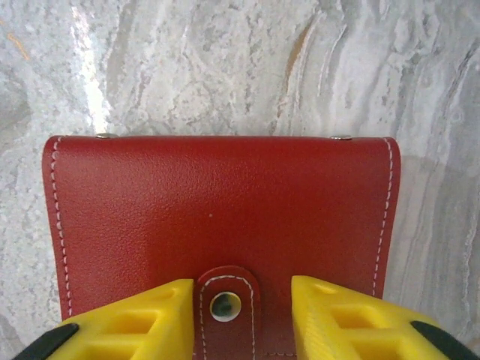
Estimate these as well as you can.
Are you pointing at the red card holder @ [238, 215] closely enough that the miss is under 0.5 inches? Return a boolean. False
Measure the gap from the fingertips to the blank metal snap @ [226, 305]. 9 millimeters
